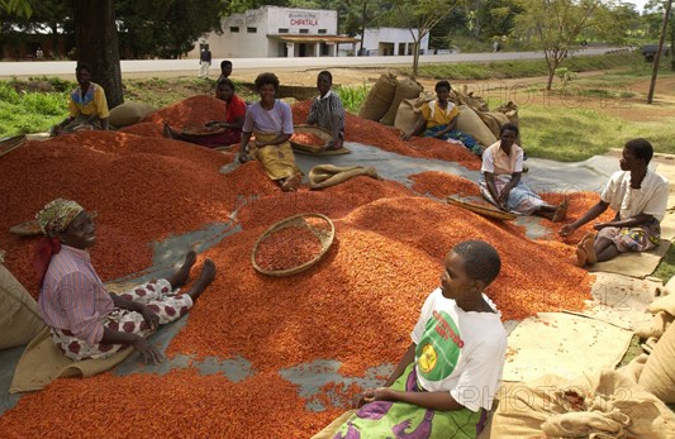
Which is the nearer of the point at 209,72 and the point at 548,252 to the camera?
the point at 548,252

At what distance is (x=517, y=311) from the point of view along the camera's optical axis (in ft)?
9.79

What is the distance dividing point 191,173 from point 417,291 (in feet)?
7.83

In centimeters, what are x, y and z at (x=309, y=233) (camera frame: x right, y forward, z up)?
(-17, 318, -8)

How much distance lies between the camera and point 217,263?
3.21 metres

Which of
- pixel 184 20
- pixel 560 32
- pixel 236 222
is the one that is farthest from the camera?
pixel 184 20

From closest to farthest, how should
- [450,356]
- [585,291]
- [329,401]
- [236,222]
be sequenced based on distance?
[450,356] → [329,401] → [585,291] → [236,222]

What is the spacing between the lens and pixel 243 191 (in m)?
4.48

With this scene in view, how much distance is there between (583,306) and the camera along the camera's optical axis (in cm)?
318

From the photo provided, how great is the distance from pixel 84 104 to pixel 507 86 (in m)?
17.2

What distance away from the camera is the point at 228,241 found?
140 inches

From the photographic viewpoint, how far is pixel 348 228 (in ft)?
10.5

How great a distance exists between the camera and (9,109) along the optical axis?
9.78 metres

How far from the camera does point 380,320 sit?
260 centimetres

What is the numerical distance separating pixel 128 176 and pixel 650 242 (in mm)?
3926

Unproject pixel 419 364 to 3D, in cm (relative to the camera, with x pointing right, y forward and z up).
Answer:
(31, 200, -54)

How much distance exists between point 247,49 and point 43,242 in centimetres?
3103

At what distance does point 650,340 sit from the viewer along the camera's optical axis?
2678 mm

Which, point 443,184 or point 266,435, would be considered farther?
point 443,184

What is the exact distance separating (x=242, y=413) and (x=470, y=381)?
887mm

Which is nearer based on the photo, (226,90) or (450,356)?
(450,356)

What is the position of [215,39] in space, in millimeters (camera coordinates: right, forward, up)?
(-7237, 32039, 10695)

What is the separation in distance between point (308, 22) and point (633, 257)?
30.7 metres
